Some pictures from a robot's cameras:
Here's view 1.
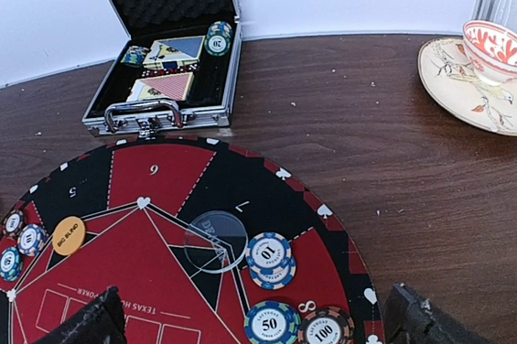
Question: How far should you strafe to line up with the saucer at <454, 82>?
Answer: I'd say 270 millimetres right.

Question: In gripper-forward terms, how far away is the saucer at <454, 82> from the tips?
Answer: Estimated 296 millimetres.

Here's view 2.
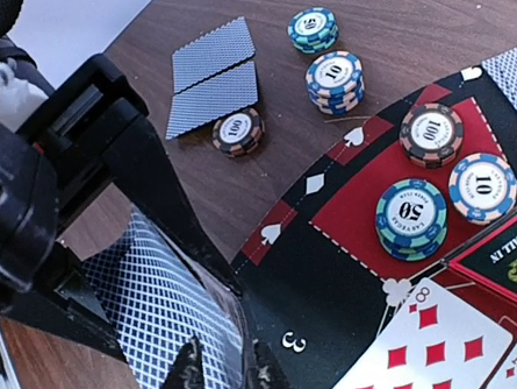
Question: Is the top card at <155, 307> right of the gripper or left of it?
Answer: Left, that's it.

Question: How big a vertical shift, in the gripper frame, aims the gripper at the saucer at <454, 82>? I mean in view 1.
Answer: You need 22 millimetres up.

